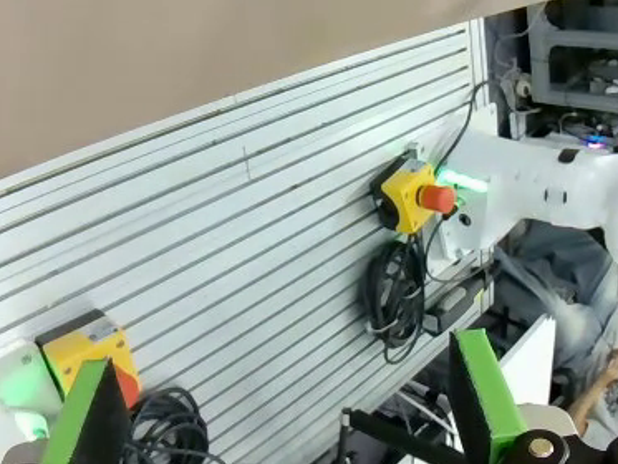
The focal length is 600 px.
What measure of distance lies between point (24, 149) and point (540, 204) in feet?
2.31

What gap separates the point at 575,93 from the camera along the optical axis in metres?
2.50

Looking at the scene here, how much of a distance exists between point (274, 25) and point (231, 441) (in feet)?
1.77

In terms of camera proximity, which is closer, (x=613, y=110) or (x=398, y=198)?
(x=398, y=198)

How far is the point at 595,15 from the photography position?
248.9 centimetres

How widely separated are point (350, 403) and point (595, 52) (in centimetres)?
228.9

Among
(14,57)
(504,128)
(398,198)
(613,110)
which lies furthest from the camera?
(504,128)

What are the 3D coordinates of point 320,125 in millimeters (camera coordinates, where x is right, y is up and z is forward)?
(15, 133, 744)

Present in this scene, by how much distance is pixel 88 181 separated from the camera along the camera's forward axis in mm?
547

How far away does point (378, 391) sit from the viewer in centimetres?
96.5

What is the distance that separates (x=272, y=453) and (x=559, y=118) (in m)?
2.47

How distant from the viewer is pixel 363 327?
2.971ft

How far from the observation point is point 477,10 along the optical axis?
2.273ft

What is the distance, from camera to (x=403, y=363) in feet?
3.25

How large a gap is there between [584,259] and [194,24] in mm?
2641

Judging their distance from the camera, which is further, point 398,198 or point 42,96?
point 398,198

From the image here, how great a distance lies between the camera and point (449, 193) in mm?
795

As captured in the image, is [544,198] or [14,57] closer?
[14,57]

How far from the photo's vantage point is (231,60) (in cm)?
45.9

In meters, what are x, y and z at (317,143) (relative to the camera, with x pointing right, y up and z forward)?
(0.011, 0.110, 0.748)

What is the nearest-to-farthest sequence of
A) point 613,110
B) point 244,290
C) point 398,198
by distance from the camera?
point 244,290 → point 398,198 → point 613,110

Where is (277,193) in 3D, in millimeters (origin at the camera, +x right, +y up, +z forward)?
(-37, 46, 720)

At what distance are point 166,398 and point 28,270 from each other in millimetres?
227
